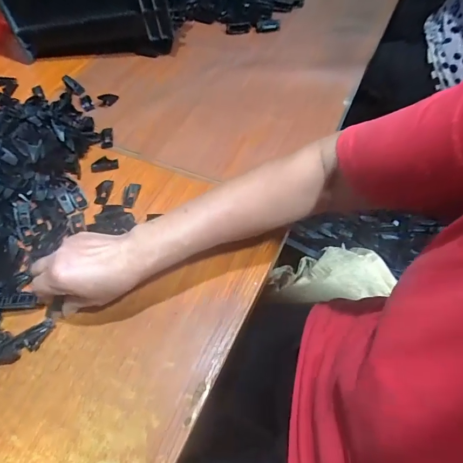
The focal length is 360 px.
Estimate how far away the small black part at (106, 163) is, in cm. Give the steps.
Edge pixels: (90, 166), (118, 161)
Actual span ≈ 4.3 cm
Span in pixels = √((118 − 90)² + (166 − 161)²) = 28 px
Distance from the camera = focal length × actual span / span in pixels = 360 × 4.3 / 28 = 55.3 cm
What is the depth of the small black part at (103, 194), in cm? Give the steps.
Edge pixels: (107, 179), (98, 204)
Actual span ≈ 3.8 cm
Span in pixels = √((107 − 98)² + (204 − 179)²) = 27 px
Distance from the camera = focal length × actual span / span in pixels = 360 × 3.8 / 27 = 50.7 cm
